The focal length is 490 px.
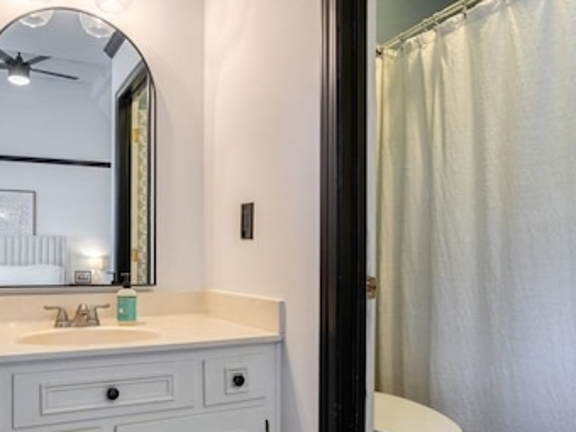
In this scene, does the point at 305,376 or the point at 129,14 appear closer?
the point at 305,376

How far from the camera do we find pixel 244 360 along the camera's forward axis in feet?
5.05

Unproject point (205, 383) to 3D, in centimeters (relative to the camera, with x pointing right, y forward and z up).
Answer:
(-26, 145, -52)

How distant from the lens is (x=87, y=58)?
1.89m

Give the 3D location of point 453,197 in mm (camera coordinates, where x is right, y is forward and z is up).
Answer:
(684, 2293, 69)

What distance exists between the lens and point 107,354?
1.28 m

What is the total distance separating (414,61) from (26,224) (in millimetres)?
1890

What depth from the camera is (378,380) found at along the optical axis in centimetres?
253

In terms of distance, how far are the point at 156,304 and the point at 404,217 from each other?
4.14 ft

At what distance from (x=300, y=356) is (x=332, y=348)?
170mm

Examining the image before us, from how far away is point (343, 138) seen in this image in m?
1.43

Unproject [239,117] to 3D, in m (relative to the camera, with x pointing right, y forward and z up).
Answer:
(-0.20, 1.90, 0.37)

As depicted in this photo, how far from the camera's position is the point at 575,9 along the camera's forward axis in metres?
1.96

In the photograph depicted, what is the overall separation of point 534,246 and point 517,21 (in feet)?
2.81

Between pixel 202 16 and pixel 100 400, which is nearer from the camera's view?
pixel 100 400

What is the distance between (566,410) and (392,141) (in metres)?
1.35

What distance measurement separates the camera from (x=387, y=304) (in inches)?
99.4

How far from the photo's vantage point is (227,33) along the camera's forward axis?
200 cm

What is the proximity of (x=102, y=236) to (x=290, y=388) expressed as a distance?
0.95 meters

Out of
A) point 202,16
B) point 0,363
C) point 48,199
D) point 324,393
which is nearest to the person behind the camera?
point 0,363

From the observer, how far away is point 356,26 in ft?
4.80

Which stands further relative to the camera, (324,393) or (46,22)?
(46,22)

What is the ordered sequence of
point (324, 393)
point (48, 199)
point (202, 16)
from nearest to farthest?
point (324, 393) → point (48, 199) → point (202, 16)
